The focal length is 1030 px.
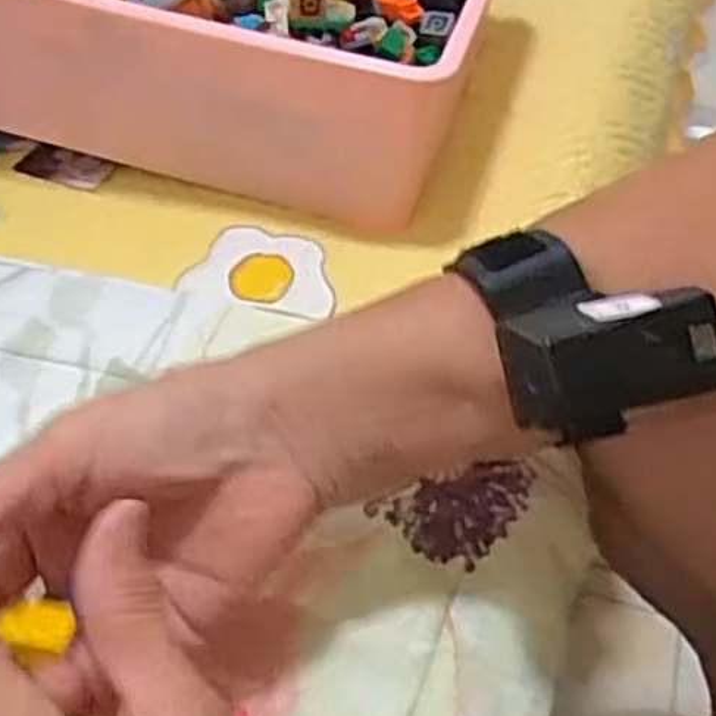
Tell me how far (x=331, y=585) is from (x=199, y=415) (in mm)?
106

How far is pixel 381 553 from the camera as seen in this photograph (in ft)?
1.327

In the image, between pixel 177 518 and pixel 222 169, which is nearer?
pixel 177 518

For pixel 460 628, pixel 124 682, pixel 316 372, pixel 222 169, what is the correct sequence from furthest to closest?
pixel 222 169, pixel 460 628, pixel 316 372, pixel 124 682

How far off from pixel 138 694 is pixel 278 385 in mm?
101

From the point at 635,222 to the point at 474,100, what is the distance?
0.893ft

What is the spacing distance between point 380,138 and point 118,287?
14.8 cm

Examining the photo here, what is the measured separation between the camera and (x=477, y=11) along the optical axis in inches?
20.16

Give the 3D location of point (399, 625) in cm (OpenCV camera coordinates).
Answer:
(1.4, 9.5, 38.6)

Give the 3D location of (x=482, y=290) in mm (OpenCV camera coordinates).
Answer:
(41, -23, 346)

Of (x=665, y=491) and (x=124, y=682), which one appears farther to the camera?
(x=665, y=491)

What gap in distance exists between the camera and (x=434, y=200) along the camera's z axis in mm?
548

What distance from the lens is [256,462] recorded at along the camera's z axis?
0.325 meters

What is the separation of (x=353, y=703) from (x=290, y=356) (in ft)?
0.404

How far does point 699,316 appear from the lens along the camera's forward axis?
32.2 centimetres

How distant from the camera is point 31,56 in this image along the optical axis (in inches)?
20.59

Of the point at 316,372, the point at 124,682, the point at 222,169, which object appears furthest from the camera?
the point at 222,169

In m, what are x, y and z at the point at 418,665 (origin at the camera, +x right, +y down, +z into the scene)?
(0.021, 0.106, 0.379)

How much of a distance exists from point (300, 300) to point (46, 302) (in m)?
0.124

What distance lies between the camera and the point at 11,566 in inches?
13.53

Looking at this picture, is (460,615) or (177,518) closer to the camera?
(177,518)

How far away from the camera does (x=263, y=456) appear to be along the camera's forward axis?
0.325 meters

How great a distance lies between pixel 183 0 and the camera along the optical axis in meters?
0.521
